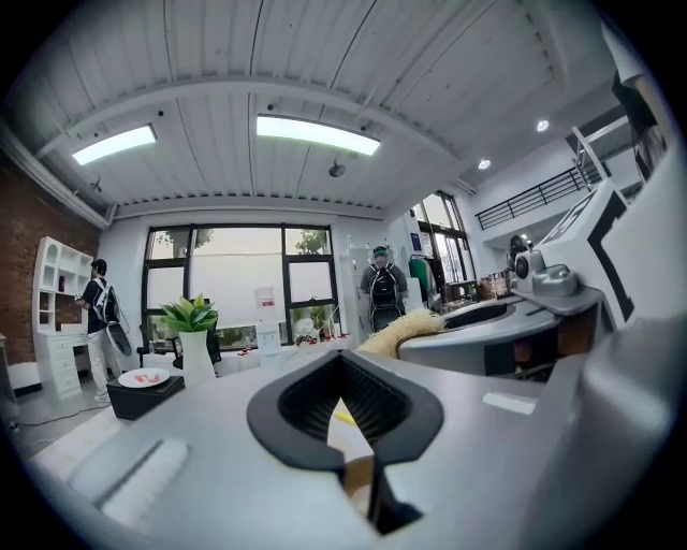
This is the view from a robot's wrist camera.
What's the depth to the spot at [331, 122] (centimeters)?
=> roughly 141.0 cm
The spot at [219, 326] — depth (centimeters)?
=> roughly 223.5 cm
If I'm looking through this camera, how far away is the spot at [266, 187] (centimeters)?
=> roughly 233.7 cm
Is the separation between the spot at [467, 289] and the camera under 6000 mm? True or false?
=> true
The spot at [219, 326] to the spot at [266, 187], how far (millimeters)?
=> roughly 2404 mm
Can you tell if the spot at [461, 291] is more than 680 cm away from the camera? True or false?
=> false
